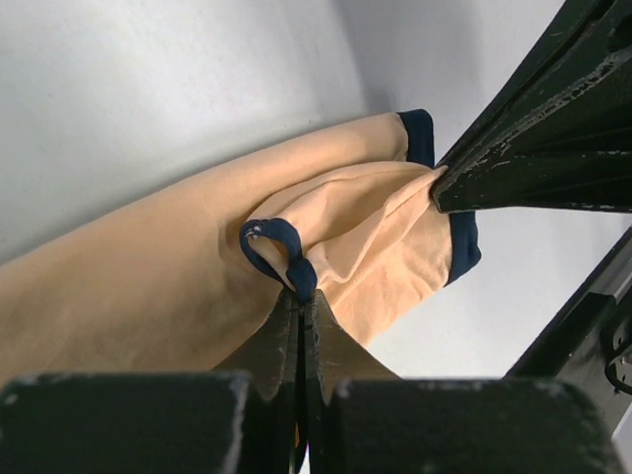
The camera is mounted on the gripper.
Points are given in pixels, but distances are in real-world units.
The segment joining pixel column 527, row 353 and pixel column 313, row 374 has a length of twenty-six centimetres.
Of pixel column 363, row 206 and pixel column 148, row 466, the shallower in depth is pixel column 148, row 466.
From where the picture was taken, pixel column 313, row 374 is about eight centimetres away.
